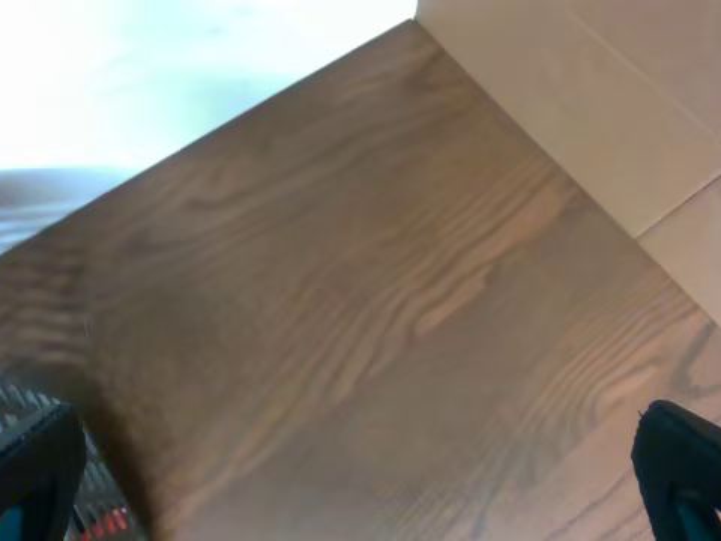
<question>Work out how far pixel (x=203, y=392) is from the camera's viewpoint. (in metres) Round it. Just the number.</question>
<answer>0.50</answer>
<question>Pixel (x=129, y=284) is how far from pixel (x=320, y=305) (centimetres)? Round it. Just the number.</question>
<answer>21</answer>
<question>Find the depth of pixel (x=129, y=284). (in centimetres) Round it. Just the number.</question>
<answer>54</answer>
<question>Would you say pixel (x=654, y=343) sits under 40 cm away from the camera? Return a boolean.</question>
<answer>False</answer>
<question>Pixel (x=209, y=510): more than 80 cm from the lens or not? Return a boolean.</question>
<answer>False</answer>
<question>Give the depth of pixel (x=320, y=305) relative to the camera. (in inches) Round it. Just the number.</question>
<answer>21</answer>
